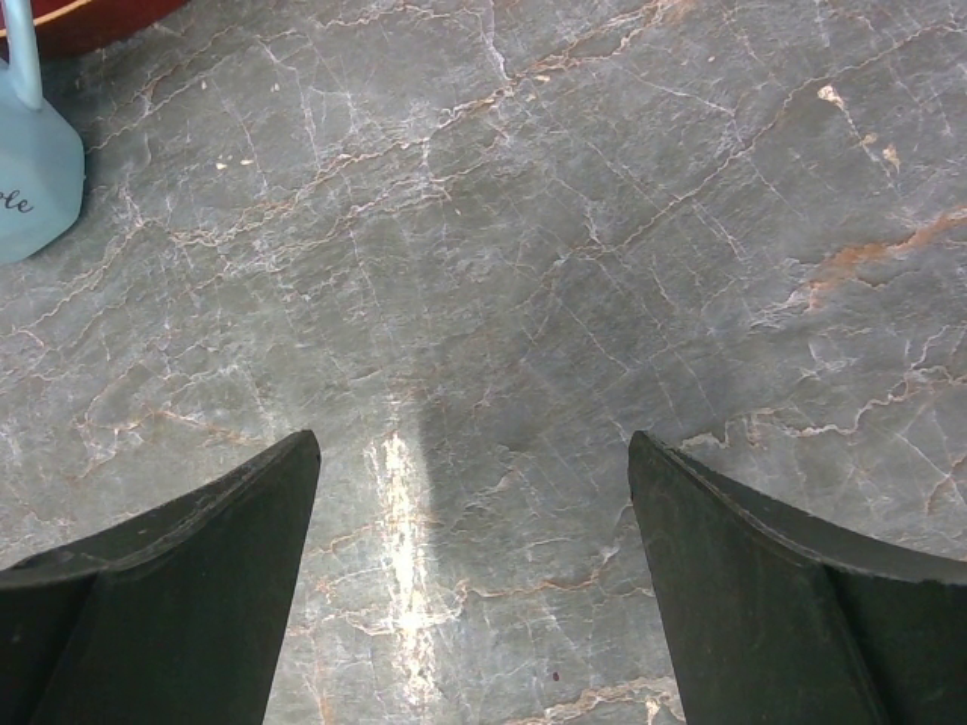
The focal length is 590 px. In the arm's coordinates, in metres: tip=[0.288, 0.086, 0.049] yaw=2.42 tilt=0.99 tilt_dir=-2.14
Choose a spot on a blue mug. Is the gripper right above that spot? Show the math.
Blue mug: pixel (23, 168)
Where the gripper would land: (502, 442)
Gap right in the picture ≈ -0.152 m
Gap up in the picture ≈ 0.090 m
Picture right, in the arm's axes = (cos(yaw), sin(yaw)) = (cos(2.42), sin(2.42)) = (-0.751, 0.661)
Picture up, in the arm's axes = (-sin(yaw), cos(yaw)) = (-0.661, -0.751)
Move = gap right · picture right + gap up · picture up = -0.152 · (-0.751, 0.661) + 0.090 · (-0.661, -0.751) = (0.055, -0.168) m
Goal = tip + move = (0.288, 0.086) + (0.055, -0.168) = (0.343, -0.082) m
Length of the move = √(0.055² + (-0.168)²) = 0.177 m
Lined up (within 0.02 m)? 0.177 ≥ 0.02, so no
